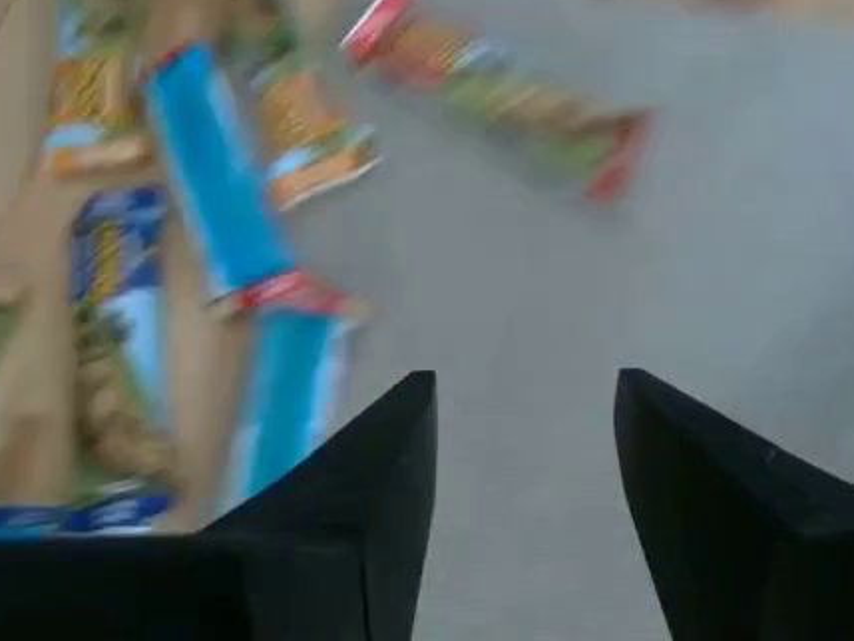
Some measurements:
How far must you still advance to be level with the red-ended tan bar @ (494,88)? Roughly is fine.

~20 cm

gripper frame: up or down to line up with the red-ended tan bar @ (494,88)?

Up

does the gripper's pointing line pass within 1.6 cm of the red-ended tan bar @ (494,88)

No

